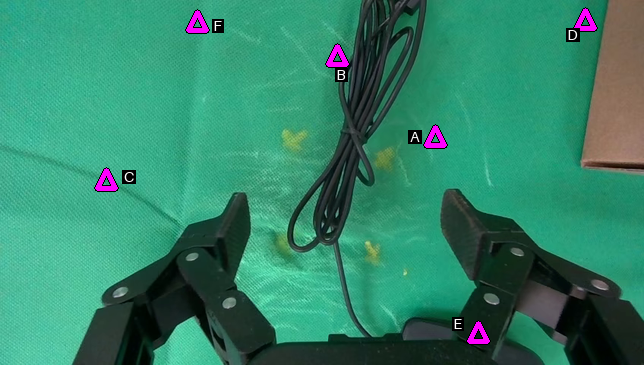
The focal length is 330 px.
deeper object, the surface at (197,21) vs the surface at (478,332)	the surface at (197,21)
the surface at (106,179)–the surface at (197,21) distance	9.3cm
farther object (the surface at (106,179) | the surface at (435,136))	the surface at (435,136)
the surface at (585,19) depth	20.8cm
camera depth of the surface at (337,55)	18.1cm
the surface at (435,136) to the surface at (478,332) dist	14.3cm
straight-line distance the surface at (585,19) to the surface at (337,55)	16.5cm
